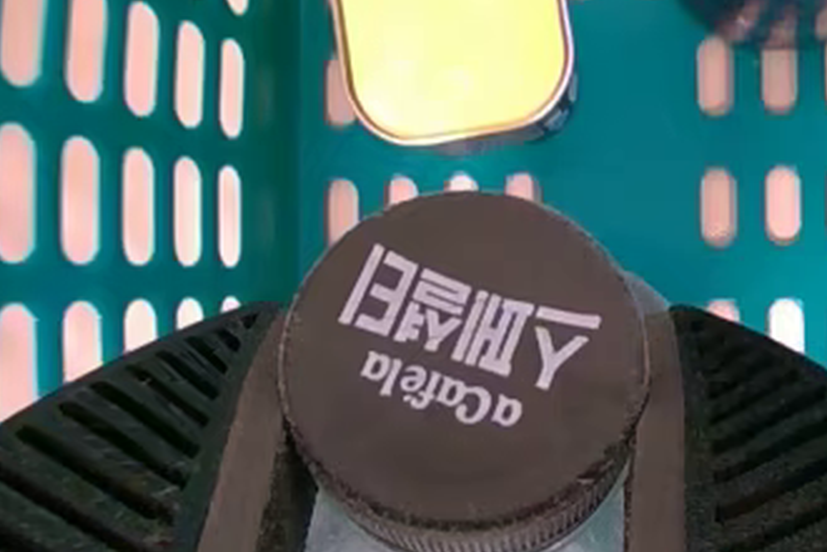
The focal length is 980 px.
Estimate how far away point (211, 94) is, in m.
0.248
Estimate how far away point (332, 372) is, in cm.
10.4
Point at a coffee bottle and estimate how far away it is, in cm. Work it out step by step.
Location: (464, 375)
Endpoints: (296, 446), (630, 446)
Size in the image = 630 - 296 = 334 px
True size ≈ 3.4 cm
Depth = focal length × true size / size in the image = 980 × 3.4 / 334 = 10.0 cm
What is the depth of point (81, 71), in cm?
20.1
